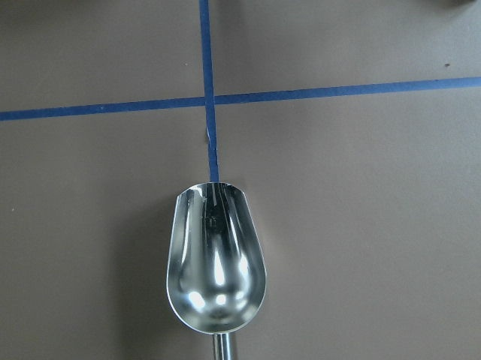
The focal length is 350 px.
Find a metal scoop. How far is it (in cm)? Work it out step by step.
Location: (216, 269)
Edges: (167, 271), (264, 271)
Apparent size = 264 - 167 = 97 px
Actual size ~ 9.5 cm
Depth = focal length * actual size / apparent size = 350 * 9.5 / 97 = 34.3 cm
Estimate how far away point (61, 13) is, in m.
0.383
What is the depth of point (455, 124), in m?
0.372
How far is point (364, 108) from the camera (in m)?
0.374
